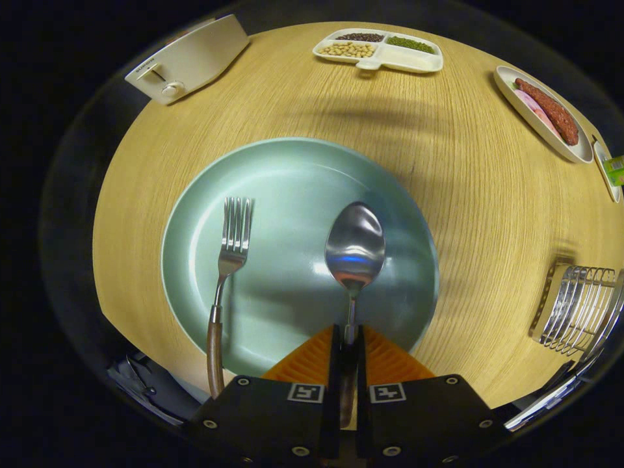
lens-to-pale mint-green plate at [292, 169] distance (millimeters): 164
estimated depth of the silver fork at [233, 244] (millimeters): 173
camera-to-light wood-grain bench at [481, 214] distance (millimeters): 143
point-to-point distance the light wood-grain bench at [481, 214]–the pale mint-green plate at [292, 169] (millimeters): 168
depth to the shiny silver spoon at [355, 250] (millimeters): 142
